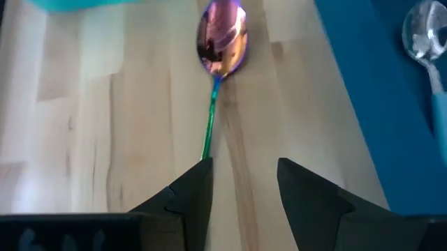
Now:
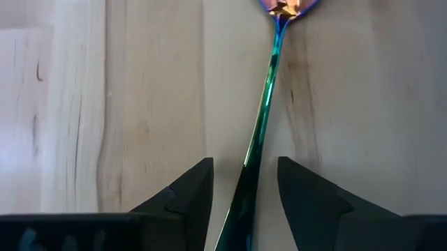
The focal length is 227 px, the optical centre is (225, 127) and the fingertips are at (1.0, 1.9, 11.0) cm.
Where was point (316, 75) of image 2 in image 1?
[242, 110]
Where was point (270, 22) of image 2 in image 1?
[212, 79]
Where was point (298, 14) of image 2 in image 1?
[228, 72]
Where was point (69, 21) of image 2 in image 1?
[88, 90]
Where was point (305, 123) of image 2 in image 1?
[237, 144]
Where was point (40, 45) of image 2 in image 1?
[71, 107]
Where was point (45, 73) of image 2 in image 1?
[75, 124]
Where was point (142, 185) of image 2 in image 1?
[135, 191]
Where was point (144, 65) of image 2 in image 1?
[135, 113]
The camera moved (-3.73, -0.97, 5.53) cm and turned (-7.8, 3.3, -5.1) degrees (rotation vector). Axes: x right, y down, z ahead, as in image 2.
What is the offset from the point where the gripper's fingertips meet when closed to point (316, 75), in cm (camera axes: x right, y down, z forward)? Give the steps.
In image 1: (242, 110)
Lens distortion: small
With the camera's turn undone = (242, 110) rotated by (7.8, -3.3, 5.1) degrees = (232, 80)
Disparity in x = 232 − 316 = -84 px
Pixels from centre = 232 − 225 = 7 px
Depth = (focal length × move right − pixels from centre × move ahead) / disparity = (227 × (-3.73) − 7 × 5.53) / (-84) = (-846.71 − 38.71) / (-84) = -885.42 / (-84) = 10.5 cm
Right of the camera = (x − centre x) × depth / focal length = (316 − 225) × 10.5 / 227 = 4.2 cm
Down from the camera = (y − centre y) × depth / focal length = (75 − 127) × 10.5 / 227 = -2.4 cm
From the fingertips = (right, down, depth) − fingertips = (4.2, -2.4, 10.5) − (1.0, 1.9, 11.0) = (3.2, -4.3, -0.5) cm
Between the fingers? no
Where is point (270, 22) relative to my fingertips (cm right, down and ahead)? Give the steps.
In image 1: (212, 79)
Lens distortion: small
With the camera's turn undone = (212, 79) rotated by (7.8, -3.3, 5.1) degrees = (204, 44)
Disparity in x = 204 − 270 = -66 px
Pixels from centre = 204 − 225 = -21 px
Depth = (focal length × move right − pixels from centre × move ahead) / disparity = (227 × (-3.73) − (-21) × 5.53) / (-66) = (-846.71 − (-116.13)) / (-66) = -730.58 / (-66) = 11.1 cm
Right of the camera = (x − centre x) × depth / focal length = (270 − 225) × 11.1 / 227 = 2.2 cm
Down from the camera = (y − centre y) × depth / focal length = (22 − 127) × 11.1 / 227 = -5.1 cm
From the fingertips = (right, down, depth) − fingertips = (2.2, -5.1, 11.1) − (1.0, 1.9, 11.0) = (1.2, -7.0, 0.1) cm
Between the fingers? no
